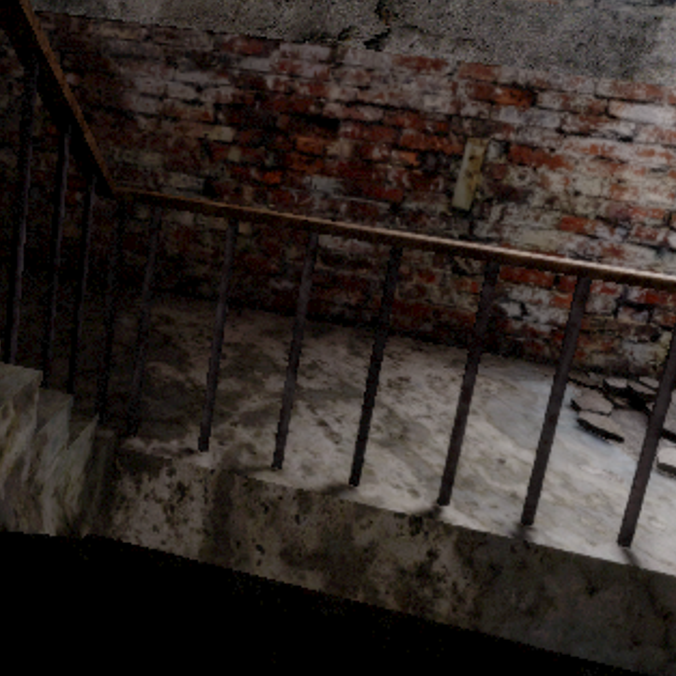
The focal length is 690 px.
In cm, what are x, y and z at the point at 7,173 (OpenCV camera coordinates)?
(-182, -89, 347)

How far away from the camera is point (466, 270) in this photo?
3.57 meters

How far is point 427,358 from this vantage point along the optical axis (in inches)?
137

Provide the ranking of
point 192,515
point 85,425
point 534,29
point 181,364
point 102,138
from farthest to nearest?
point 102,138 → point 534,29 → point 181,364 → point 192,515 → point 85,425

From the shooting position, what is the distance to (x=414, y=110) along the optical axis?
3314mm

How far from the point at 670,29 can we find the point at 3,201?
3.41 m

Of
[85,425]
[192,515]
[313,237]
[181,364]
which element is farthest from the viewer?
[181,364]

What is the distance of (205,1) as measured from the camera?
315 cm

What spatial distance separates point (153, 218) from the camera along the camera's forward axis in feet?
6.58

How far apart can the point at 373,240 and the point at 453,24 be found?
1.74m

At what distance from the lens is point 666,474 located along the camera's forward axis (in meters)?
2.78

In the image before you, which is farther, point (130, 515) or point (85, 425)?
point (130, 515)

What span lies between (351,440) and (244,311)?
131cm

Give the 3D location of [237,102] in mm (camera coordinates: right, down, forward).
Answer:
(-505, -1194, 3315)

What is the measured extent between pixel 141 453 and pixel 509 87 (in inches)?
93.2

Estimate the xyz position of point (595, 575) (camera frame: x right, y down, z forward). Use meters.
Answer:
(0.69, 0.63, 2.22)

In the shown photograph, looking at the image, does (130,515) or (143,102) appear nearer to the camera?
(130,515)

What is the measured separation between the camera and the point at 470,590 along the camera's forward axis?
2.26 metres

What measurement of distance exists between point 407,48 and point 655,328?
5.86ft

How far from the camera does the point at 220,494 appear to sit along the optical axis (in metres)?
2.20

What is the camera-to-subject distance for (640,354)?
368cm

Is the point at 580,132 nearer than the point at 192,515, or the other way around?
the point at 192,515

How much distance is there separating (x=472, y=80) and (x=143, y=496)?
2.37 m
